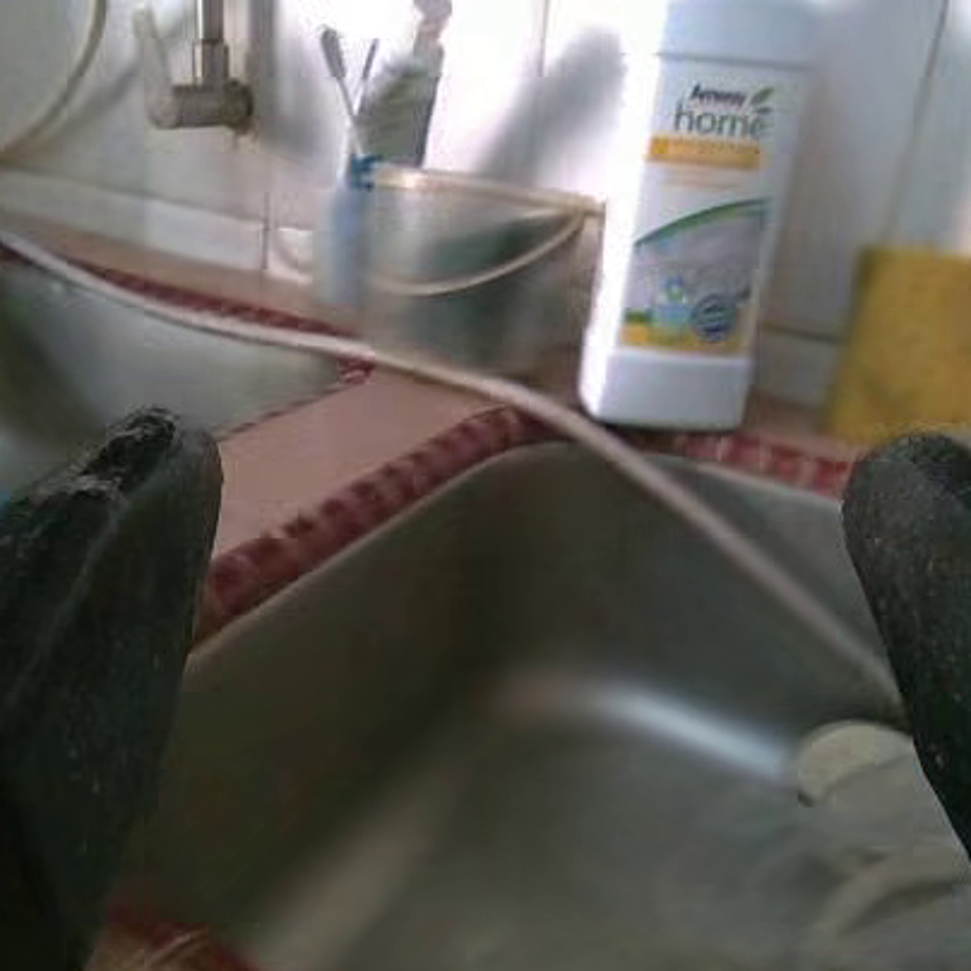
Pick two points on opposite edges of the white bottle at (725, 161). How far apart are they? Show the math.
Actual size ≈ 6.5 cm
Opposite edges: (634, 143), (784, 174)
Apparent size = √((784 − 634)² + (174 − 143)²) = 153 px
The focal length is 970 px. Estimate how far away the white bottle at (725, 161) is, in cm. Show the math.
Depth = focal length × actual size ÷ apparent size = 970 × 6.5 ÷ 153 = 41.2 cm
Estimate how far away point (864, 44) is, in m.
0.445
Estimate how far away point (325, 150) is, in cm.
61.6
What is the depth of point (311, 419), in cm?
43.1
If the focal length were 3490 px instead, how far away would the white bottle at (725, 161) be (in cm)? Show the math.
Depth = focal length × actual size ÷ apparent size = 3490 × 6.5 ÷ 153 = 148.3 cm
